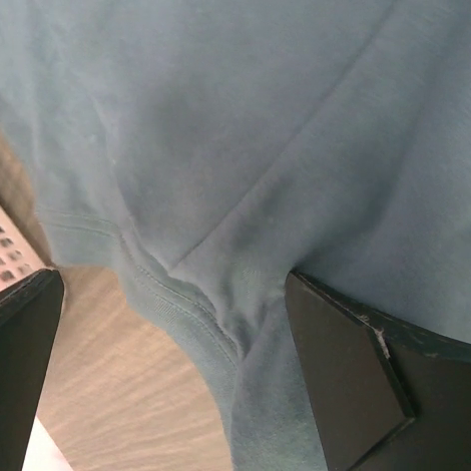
Operator: Report the distance the cloth at (216, 140) lies ahead of the fingertips along the gripper's heading. I need it in metres. Answer in JSON.
Robot: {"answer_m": 0.038}
Operator: In order to align with the cloth at (216, 140), should the arm translate left or right? Answer in JSON.
Robot: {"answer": "right"}
